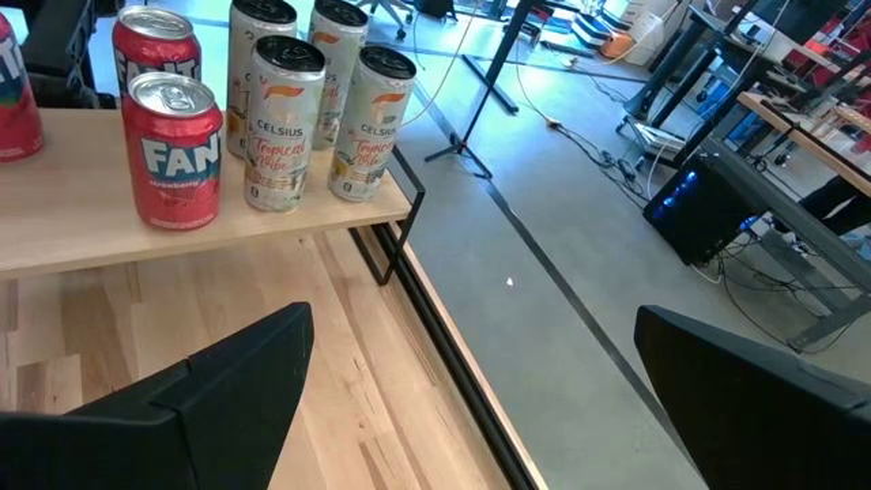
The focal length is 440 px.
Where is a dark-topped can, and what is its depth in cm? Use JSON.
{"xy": [383, 79], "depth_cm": 38.8}
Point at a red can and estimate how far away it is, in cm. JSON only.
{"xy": [155, 45], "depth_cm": 35.9}
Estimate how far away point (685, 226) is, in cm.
266.1
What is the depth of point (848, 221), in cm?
256.3
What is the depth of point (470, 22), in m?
3.924
